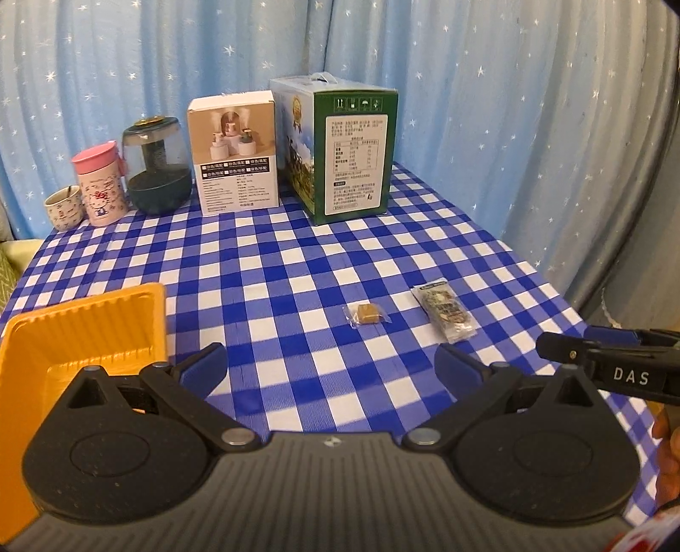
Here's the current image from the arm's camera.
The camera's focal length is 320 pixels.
Which is the more distant of point (360, 333) and point (274, 129)?
[a] point (360, 333)
[b] point (274, 129)
b

point (399, 391) vs point (59, 264), which is further away
[a] point (399, 391)
[b] point (59, 264)
b

Can you tell if point (283, 107) is closer to the camera than point (181, 287)?
[a] No
[b] Yes
a

So how far away from us is point (191, 162) in this picture?
[a] 491 millimeters
[b] 1011 millimeters
[c] 239 millimeters
[d] 2082 millimeters
a

